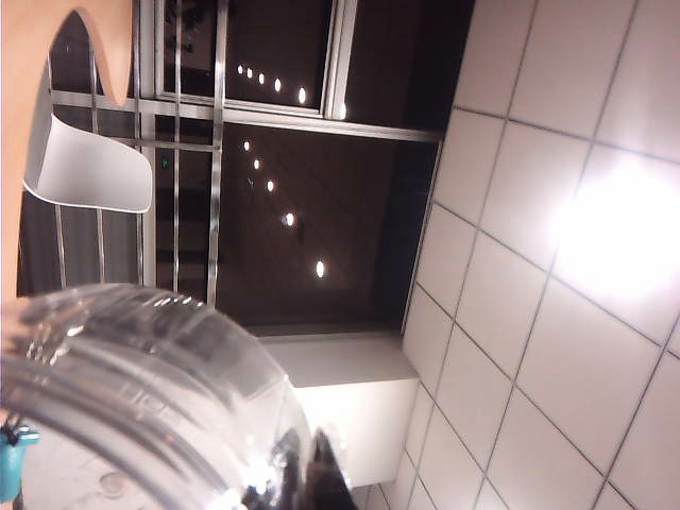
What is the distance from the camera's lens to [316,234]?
10.379 ft

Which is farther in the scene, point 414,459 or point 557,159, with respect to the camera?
point 414,459

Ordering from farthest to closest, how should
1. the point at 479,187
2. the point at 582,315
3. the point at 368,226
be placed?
the point at 368,226 > the point at 479,187 > the point at 582,315

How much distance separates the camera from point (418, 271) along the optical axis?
10.148 ft

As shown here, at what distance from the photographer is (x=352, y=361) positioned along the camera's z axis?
312.5 centimetres

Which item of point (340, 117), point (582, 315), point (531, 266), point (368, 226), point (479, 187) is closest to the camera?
point (582, 315)

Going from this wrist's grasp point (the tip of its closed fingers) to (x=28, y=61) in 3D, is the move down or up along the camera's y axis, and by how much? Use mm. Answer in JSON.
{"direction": "up", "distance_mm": 245}

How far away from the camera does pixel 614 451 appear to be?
174.1cm

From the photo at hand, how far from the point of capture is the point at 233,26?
8.418 feet

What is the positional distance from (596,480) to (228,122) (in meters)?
2.42

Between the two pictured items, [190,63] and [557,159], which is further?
[190,63]

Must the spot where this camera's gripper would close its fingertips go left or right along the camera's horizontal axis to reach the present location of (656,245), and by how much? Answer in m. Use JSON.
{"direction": "right", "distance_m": 1.025}

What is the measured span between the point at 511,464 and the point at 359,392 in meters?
1.01

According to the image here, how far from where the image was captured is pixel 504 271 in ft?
7.60

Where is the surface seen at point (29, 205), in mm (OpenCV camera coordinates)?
(-1636, -247, 2506)

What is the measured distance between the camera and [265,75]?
271.5 centimetres

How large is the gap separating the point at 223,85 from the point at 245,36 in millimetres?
285

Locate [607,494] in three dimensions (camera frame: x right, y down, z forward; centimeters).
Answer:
(95.7, 88.4, 177.4)

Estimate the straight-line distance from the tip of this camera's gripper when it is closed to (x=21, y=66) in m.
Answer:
0.57

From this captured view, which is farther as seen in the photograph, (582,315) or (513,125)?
(513,125)

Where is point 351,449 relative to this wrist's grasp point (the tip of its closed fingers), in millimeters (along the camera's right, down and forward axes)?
(42, 1244, 3064)

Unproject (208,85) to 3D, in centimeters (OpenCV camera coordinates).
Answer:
(-74.3, -90.9, 262.5)

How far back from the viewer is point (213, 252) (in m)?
2.96

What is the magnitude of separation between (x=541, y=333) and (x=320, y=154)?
1637 mm

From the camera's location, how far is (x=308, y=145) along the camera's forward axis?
9.583 ft

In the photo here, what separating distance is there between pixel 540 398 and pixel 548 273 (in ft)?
1.79

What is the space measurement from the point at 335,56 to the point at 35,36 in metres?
2.39
